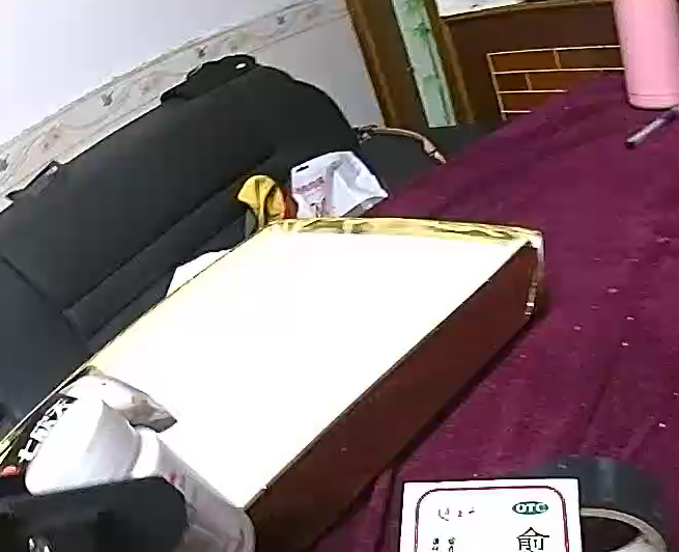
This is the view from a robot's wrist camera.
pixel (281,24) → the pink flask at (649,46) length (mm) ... 1375
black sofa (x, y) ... (80,242)
